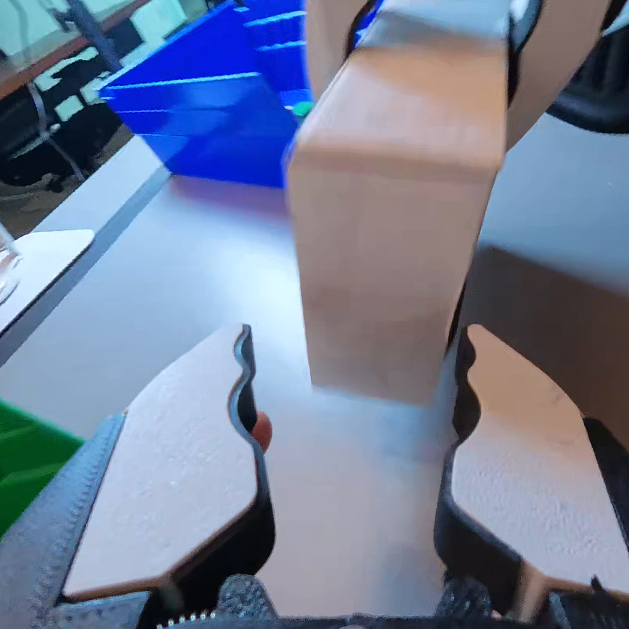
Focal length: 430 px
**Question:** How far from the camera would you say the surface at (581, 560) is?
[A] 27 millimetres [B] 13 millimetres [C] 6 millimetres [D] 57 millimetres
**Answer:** D

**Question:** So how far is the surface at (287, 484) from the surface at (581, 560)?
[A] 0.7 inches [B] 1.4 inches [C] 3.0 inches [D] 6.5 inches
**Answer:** D

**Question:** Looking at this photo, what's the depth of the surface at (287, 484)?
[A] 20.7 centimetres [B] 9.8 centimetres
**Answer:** A

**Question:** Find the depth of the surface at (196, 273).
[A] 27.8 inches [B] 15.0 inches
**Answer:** B

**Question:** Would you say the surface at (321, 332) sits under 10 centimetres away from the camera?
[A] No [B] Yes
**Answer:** A

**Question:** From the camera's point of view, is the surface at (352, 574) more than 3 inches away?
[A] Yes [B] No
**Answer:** A

